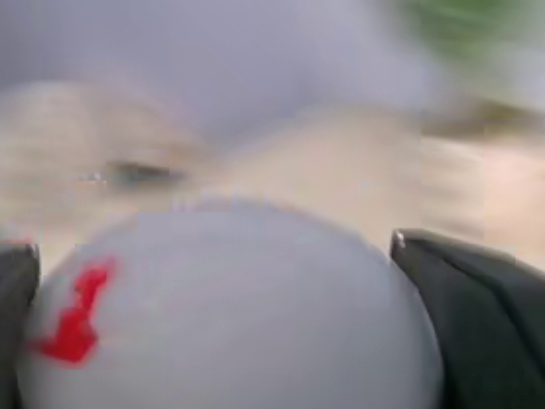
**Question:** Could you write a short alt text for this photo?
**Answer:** A blurry close-up of a rounded grey object with a red mark, between two dark gripper fingers.

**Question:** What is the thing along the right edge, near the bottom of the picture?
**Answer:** a black gripper finger

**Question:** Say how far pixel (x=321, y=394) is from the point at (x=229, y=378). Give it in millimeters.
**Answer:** about 10 millimeters

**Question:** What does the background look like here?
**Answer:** It is a motion-blurred mix of beige and pale grey-blue, with a patch of green at the top right.

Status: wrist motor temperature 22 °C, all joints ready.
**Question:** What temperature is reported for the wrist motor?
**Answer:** 22 °C

